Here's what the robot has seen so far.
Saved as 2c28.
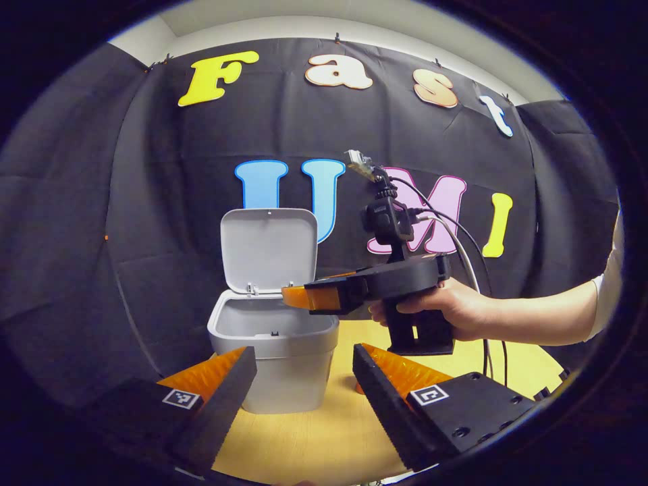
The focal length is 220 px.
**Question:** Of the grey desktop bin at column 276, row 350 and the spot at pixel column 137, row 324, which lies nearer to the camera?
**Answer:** the grey desktop bin at column 276, row 350

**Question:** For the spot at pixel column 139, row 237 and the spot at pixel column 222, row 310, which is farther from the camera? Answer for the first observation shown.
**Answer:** the spot at pixel column 139, row 237

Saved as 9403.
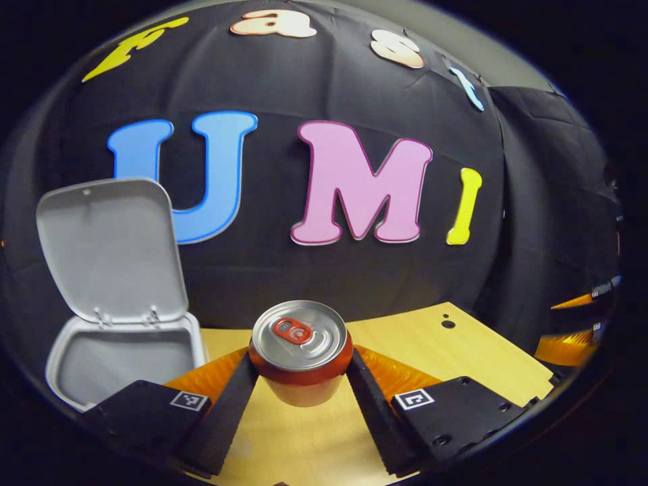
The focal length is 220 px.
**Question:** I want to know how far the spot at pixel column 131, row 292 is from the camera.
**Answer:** ~18.5 centimetres

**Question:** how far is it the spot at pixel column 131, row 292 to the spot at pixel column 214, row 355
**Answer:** ~39.3 centimetres

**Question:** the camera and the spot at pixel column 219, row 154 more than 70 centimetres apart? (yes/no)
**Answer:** no

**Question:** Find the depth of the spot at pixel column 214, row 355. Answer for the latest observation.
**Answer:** ~45.5 centimetres

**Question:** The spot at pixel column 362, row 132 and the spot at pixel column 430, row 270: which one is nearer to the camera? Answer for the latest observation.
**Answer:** the spot at pixel column 362, row 132

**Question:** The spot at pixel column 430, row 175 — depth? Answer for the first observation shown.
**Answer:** ~63.2 centimetres

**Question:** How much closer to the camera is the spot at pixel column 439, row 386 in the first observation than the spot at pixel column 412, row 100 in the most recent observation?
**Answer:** 35.5 centimetres

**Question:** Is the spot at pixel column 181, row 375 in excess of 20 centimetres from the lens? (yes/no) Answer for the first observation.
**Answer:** no

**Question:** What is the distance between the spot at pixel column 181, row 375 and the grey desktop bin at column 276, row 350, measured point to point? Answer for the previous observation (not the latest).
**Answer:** ~24.5 centimetres

